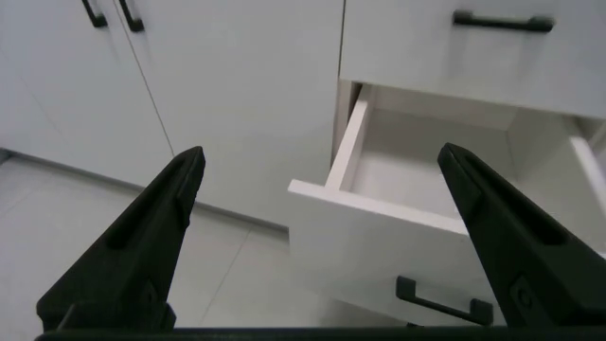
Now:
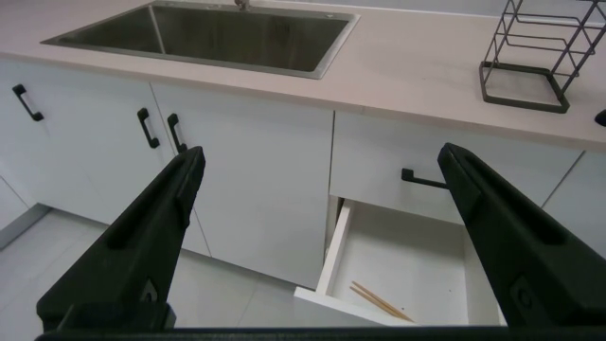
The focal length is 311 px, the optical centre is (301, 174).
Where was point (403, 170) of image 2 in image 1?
[457, 13]
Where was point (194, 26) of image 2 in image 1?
out of view
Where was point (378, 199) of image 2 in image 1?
[411, 76]
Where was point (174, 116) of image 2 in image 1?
out of view
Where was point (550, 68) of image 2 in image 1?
out of view
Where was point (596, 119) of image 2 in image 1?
out of view
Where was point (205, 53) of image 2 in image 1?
out of view
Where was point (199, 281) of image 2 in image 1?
hidden
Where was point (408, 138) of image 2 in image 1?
out of view
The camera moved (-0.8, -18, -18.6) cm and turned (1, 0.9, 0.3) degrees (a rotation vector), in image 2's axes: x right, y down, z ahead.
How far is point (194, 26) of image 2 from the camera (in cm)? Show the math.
In image 1: out of view, so can't triangulate
Depth ≈ 93.7 cm
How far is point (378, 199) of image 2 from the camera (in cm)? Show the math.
In image 1: (411, 76)
Lens distortion: small
Without the rotation = (411, 76) rotated by (-1, -0.9, -0.3) degrees = (404, 82)
Shift in y = 82 - 199 = -117 px
Pixels from centre = 82 - 174 = -92 px
Depth = (focal length · move down - pixels from centre · move ahead) / shift = (311 · (-18) - (-92) · (-18.6)) / (-117) = (-5598 - 1711.2) / (-117) = -7309.2 / (-117) = 62.5 cm
